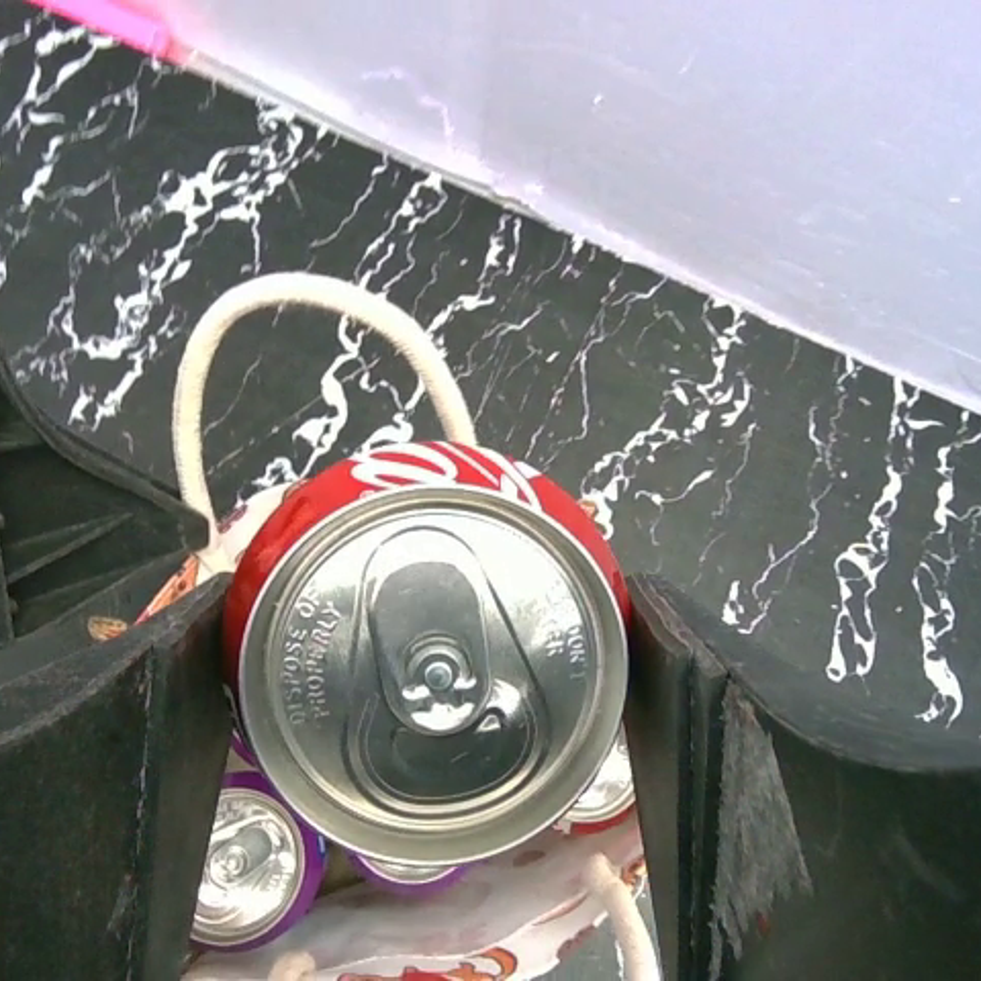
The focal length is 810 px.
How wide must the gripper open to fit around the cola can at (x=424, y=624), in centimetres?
6.2 cm

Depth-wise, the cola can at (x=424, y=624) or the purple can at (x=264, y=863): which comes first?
The cola can

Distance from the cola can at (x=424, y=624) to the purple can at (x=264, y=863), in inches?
8.9 in

